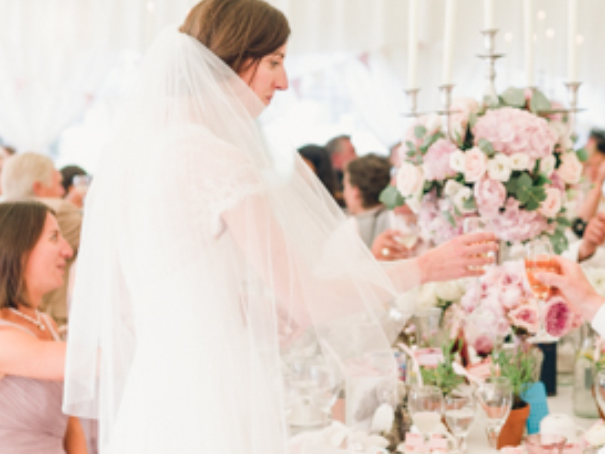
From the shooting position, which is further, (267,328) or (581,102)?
(581,102)

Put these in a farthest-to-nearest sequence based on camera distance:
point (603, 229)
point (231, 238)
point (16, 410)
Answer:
point (603, 229), point (16, 410), point (231, 238)

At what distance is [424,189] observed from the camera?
108 inches

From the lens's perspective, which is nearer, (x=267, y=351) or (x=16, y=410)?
(x=267, y=351)

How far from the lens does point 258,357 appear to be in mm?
2148

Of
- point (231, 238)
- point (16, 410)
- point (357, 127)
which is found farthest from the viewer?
point (357, 127)

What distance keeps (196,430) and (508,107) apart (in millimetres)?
1192

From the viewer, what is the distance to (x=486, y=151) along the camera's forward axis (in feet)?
8.58

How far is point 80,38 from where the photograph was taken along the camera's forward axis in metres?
9.17

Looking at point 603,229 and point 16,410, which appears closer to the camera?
point 16,410

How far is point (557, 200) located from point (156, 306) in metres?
1.11

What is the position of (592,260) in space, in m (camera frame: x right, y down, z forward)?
(1.26, 0.15, 4.34)

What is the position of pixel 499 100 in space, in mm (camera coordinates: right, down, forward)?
(535, -343, 2721)

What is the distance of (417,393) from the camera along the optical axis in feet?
7.93

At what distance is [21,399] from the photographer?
2.71 metres

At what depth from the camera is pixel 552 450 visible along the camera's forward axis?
224cm

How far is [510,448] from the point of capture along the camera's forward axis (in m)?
2.39

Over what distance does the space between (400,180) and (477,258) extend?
1.56ft

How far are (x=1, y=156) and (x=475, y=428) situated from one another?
154 inches

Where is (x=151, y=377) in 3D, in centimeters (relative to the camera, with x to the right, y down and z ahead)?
(-31, 31, 216)

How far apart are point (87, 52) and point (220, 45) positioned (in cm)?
725

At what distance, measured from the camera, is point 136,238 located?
2.13 m

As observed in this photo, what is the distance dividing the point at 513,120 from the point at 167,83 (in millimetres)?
932
